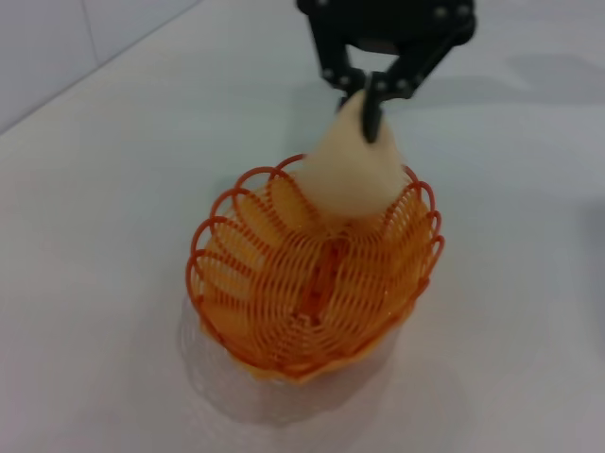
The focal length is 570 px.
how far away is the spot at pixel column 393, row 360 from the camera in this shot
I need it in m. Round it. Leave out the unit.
0.31
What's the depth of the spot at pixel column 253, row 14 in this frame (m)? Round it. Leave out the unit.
0.78
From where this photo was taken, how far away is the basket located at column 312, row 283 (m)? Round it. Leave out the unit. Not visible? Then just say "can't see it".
0.33
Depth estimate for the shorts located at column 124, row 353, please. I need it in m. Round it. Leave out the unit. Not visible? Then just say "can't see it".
can't see it
